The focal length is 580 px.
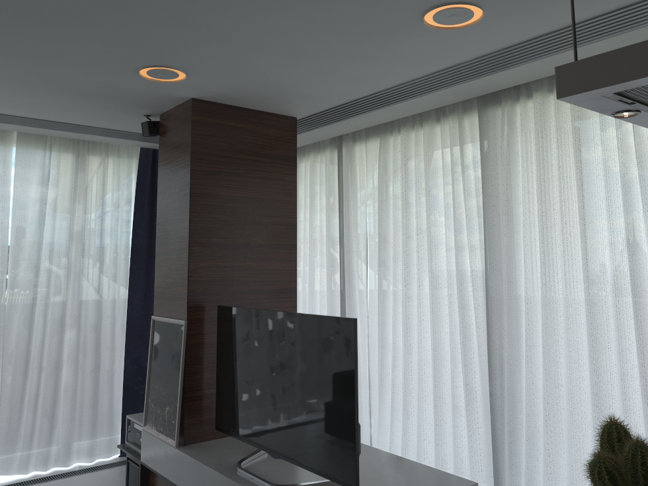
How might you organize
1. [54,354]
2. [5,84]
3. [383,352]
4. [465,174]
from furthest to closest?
[54,354] → [383,352] → [465,174] → [5,84]

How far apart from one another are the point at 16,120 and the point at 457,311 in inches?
130

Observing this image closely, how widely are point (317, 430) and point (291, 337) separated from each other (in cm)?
44

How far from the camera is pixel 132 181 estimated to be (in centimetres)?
504

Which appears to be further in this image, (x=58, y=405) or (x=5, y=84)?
(x=58, y=405)

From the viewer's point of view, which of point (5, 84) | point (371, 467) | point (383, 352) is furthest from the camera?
point (383, 352)

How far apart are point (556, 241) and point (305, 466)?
1785 millimetres

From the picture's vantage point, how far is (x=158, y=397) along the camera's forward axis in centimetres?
368

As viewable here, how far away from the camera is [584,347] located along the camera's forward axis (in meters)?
3.15

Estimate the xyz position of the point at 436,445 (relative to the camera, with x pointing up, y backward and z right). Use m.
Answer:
(-1.30, -3.89, 0.72)

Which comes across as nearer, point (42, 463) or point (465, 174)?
point (465, 174)

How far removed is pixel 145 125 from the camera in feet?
12.9

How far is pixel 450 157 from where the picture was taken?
380cm

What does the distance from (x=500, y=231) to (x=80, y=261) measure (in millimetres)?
3259

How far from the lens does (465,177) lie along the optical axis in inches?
147

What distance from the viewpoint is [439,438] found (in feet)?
12.7

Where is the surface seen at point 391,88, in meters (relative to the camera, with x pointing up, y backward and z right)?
(0.90, -3.36, 0.39)

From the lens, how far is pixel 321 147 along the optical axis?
4.96 meters

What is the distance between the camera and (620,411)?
118 inches

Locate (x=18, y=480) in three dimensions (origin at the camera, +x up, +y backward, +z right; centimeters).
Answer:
(-171, -441, -221)

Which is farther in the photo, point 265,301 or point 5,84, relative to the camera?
point 265,301

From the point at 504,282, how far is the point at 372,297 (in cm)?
123

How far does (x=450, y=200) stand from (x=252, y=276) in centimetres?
139
